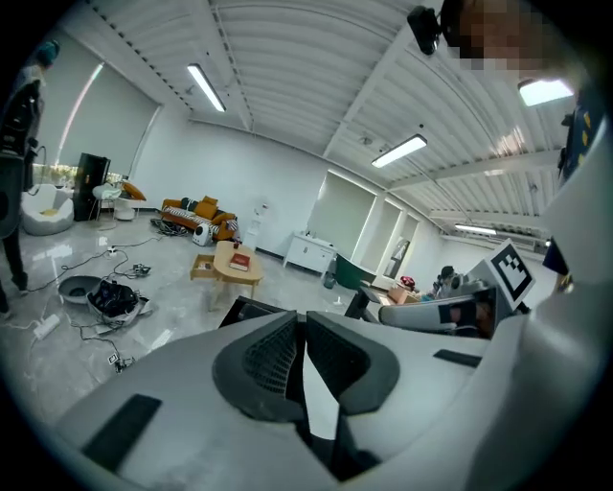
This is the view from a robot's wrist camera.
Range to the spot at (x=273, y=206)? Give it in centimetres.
337 centimetres
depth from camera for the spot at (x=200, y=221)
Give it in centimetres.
264 centimetres
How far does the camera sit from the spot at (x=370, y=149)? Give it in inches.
95 inches
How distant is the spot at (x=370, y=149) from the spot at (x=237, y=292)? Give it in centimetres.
333 centimetres
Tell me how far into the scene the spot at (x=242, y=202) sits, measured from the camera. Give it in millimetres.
3254 millimetres
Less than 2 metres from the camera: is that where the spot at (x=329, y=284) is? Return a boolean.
false
